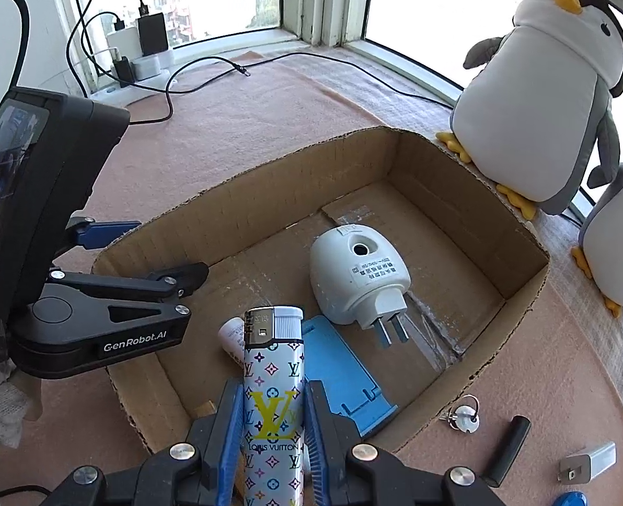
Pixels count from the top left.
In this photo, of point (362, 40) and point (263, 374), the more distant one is point (362, 40).
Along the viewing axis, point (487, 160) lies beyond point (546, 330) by 9 cm.
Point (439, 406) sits 13 cm from the camera.
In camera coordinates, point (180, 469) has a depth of 6 cm.
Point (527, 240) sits 20 cm from the camera.
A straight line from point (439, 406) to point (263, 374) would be 8 cm long.
